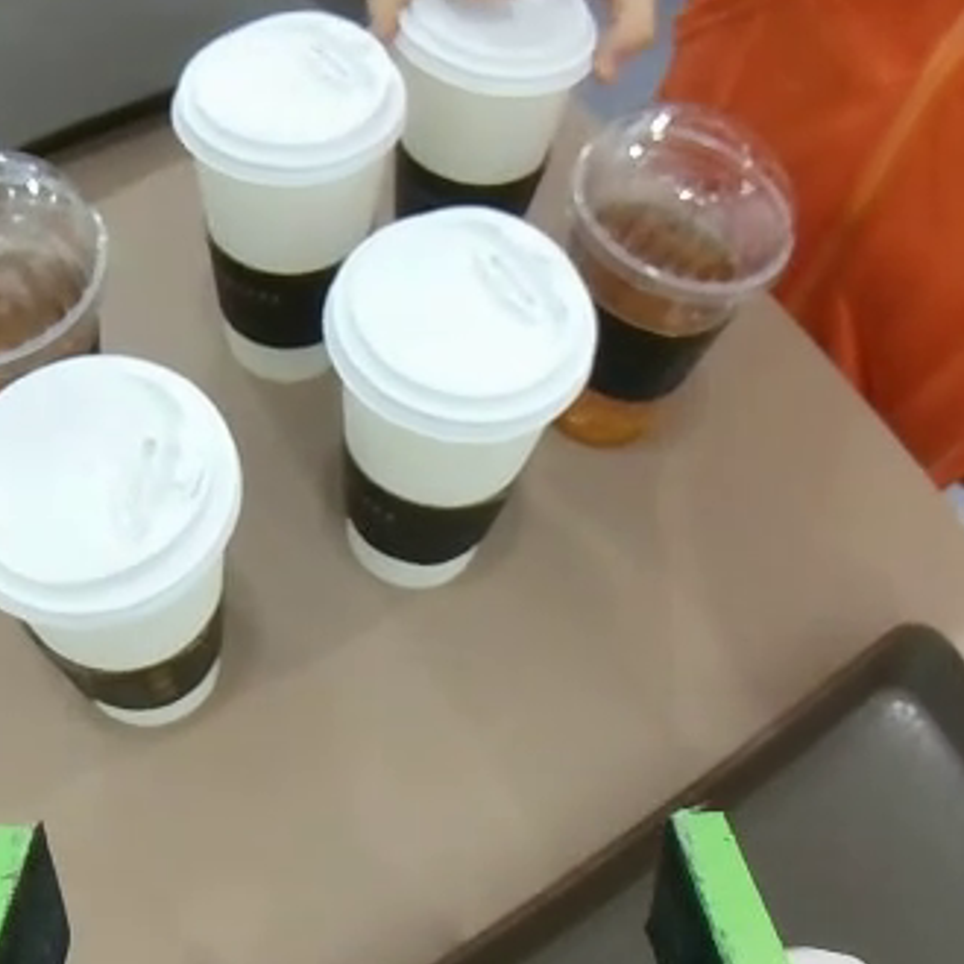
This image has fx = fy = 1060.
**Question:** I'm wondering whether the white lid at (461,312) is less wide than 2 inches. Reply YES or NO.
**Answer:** NO.

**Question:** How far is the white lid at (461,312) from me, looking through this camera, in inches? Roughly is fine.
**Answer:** 13 inches.

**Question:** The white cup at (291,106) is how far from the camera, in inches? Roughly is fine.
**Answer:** 15 inches.

